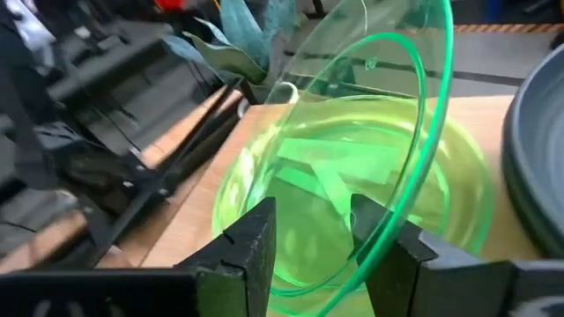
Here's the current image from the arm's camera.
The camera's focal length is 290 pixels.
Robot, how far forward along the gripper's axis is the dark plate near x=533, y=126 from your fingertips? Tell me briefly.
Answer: 1.7 centimeters forward.
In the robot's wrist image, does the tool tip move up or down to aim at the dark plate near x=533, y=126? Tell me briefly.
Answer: Up, toward the dark plate near x=533, y=126.
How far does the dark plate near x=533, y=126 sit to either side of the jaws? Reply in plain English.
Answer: 9.0 centimeters to the right to line up with the dark plate near x=533, y=126.
